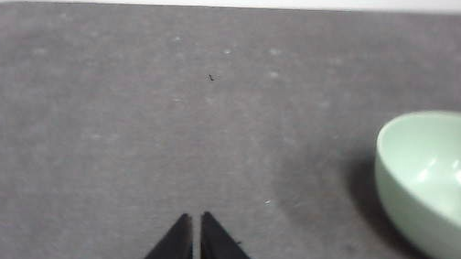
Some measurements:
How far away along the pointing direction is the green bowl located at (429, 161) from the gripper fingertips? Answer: 7.2 inches
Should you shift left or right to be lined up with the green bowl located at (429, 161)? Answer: right
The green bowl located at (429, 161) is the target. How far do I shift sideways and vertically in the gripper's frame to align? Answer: 6.9 inches to the right, 2.6 inches down
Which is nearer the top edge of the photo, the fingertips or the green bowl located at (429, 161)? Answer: the green bowl located at (429, 161)
